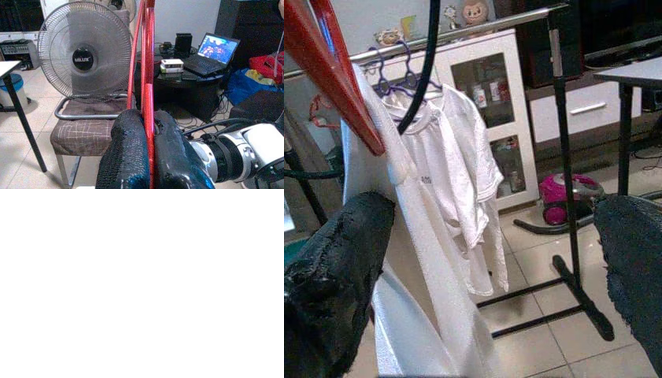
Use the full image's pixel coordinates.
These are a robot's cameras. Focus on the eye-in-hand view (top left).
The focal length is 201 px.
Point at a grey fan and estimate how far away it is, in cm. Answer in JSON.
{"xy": [85, 52], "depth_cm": 85.9}
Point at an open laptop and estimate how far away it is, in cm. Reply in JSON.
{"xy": [211, 52], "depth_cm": 161.1}
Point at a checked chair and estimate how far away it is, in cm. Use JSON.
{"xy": [84, 137], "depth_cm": 96.8}
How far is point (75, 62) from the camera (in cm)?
87.3
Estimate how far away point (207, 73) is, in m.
1.428
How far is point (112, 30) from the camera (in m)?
0.848
